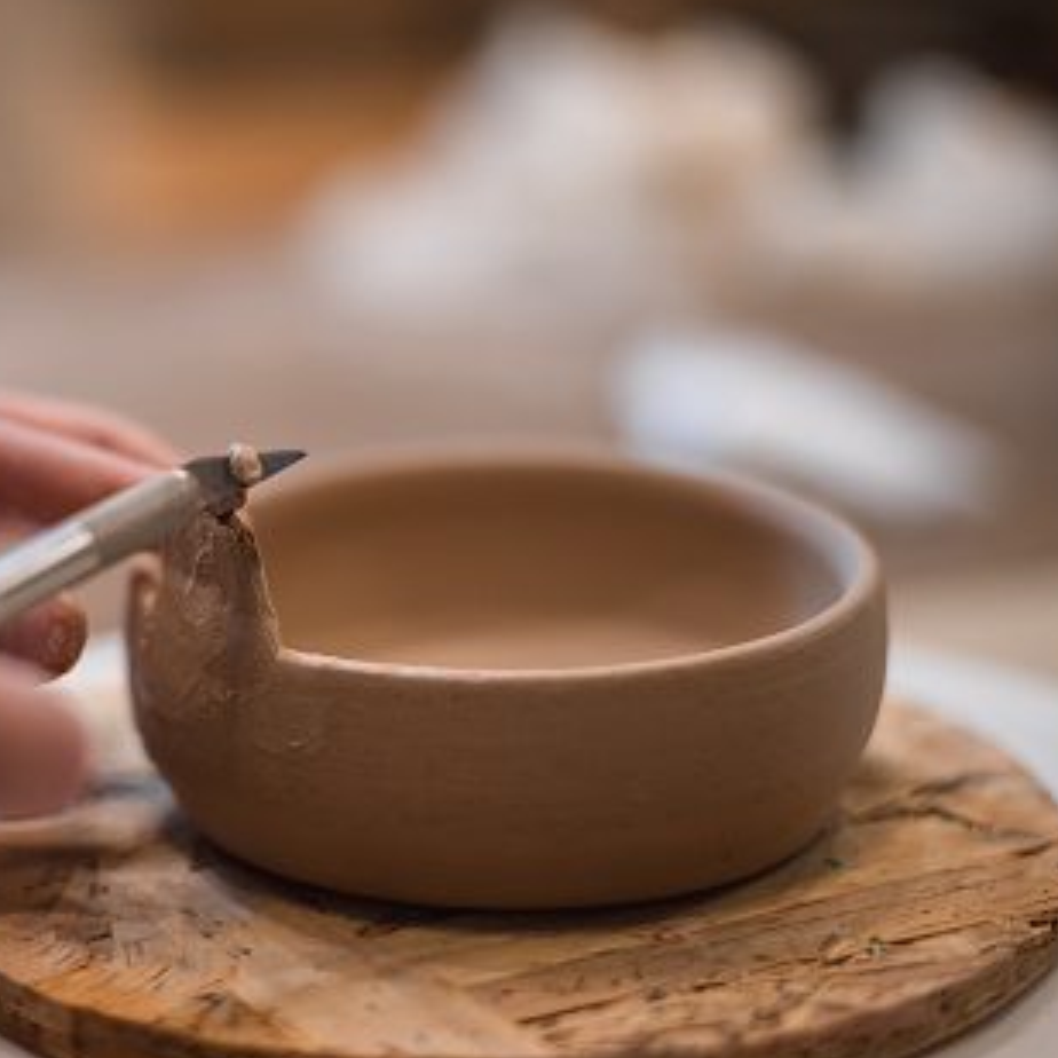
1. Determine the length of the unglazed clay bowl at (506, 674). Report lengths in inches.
5.1 in
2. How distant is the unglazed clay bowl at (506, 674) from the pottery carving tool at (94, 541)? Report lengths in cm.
7.2 cm
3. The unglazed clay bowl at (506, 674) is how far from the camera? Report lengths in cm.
46.2 cm
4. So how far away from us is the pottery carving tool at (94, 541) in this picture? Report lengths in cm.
46.8 cm
